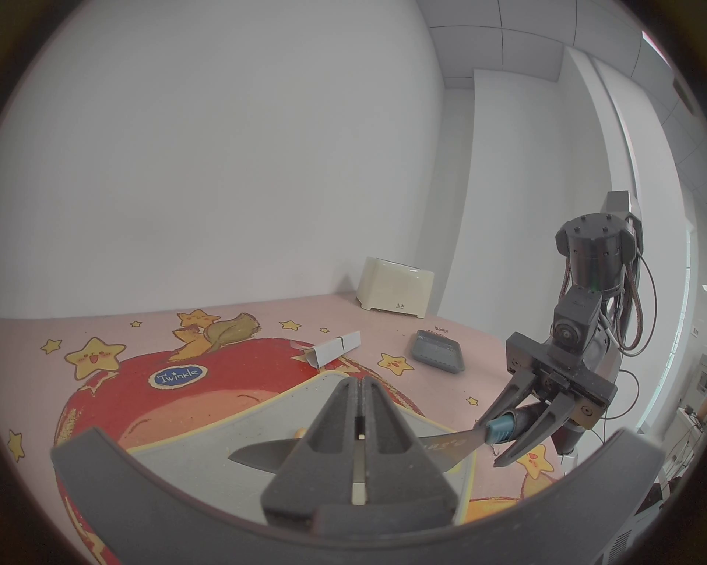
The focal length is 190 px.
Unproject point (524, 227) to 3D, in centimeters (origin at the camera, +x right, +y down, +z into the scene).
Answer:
(115.5, -36.8, 102.0)

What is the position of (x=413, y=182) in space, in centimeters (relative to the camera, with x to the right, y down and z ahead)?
(36.2, -61.1, 108.8)

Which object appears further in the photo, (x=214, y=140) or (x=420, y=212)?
(x=420, y=212)

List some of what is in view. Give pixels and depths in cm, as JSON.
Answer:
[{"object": "dark grey tray", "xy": [438, 351], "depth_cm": 36.1}]

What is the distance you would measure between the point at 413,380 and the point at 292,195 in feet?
1.50

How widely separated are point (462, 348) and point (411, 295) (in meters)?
0.23

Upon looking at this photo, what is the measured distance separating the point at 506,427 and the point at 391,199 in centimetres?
93.4

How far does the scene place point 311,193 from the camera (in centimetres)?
47.7

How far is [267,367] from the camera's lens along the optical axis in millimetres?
218

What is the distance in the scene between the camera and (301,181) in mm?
439

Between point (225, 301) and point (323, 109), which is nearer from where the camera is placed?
point (225, 301)

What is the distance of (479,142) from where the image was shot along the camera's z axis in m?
1.09

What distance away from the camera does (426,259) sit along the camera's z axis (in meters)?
1.47

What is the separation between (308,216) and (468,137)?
62.60 inches

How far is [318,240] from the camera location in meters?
0.55

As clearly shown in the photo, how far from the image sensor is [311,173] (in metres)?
0.46

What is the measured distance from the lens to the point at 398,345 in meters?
0.38

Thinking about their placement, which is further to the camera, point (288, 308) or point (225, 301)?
point (288, 308)
